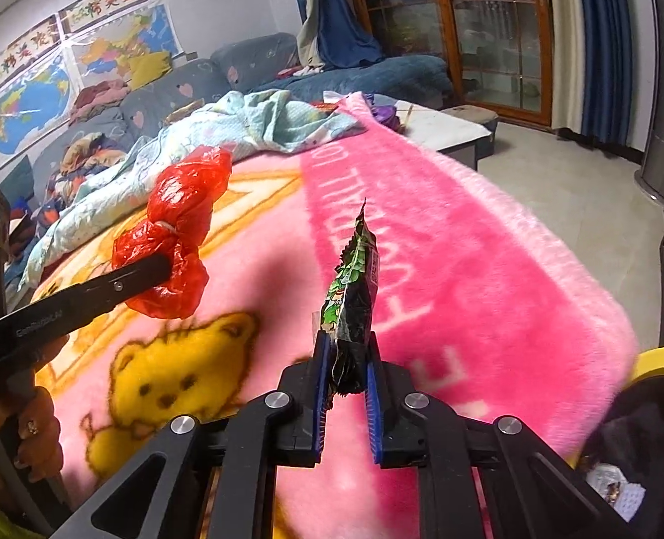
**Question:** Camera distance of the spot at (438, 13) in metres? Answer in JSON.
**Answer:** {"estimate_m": 1.60}

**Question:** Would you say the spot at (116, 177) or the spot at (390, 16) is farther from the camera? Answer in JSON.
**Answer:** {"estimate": "spot at (390, 16)"}

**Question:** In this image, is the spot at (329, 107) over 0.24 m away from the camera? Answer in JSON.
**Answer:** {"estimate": true}

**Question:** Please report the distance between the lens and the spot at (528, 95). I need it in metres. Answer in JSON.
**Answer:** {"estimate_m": 1.62}

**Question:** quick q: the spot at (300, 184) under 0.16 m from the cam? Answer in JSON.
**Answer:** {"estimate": false}

